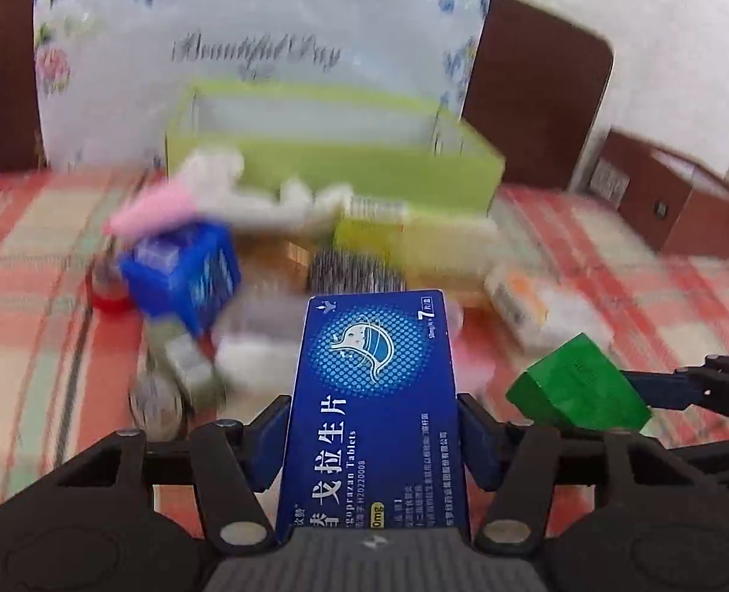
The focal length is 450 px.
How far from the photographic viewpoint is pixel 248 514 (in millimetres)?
66

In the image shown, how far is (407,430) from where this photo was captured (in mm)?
120

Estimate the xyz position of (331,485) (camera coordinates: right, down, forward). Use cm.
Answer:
(-0.9, 4.9, 10.9)

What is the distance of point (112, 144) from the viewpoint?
0.408 metres

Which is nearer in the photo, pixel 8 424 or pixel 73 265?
pixel 8 424

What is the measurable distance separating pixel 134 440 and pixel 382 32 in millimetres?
445

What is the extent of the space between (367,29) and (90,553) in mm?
468

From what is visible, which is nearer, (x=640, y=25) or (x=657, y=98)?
(x=640, y=25)

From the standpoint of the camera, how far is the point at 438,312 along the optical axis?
152 mm

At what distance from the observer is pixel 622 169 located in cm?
54.0

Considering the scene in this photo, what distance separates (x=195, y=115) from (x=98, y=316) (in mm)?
239

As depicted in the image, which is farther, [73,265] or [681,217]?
[681,217]

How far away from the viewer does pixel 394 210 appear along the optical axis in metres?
0.305

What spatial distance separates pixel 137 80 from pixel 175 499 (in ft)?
1.277

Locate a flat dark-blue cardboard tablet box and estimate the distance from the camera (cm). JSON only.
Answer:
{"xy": [375, 405], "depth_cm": 12.7}

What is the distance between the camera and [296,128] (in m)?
0.447

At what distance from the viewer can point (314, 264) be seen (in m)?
0.298

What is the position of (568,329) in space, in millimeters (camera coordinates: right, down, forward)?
(146, 24, 297)
